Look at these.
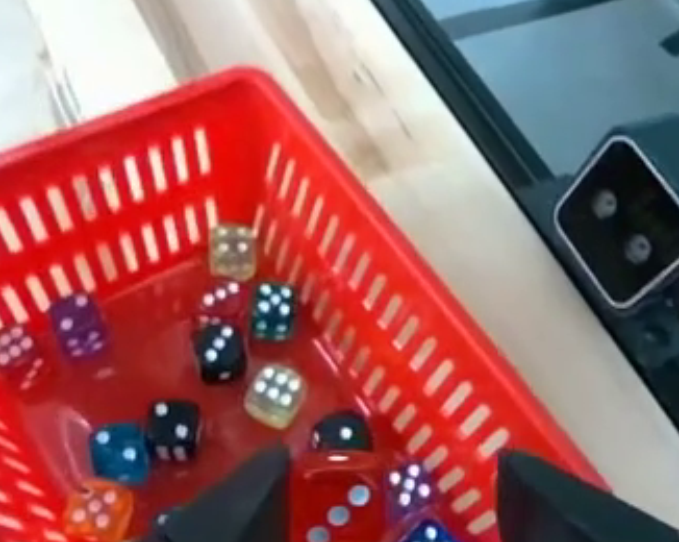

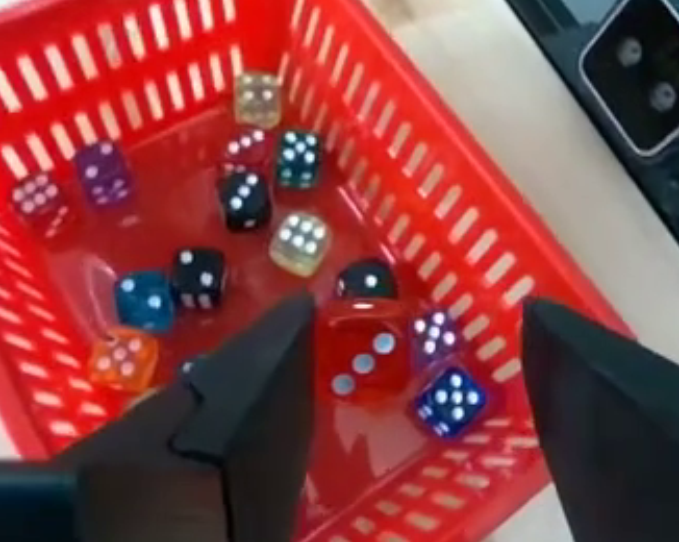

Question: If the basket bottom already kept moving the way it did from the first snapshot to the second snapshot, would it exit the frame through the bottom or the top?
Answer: The top

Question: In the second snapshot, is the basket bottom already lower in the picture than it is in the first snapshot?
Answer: No

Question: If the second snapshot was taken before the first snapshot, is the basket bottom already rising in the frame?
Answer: No

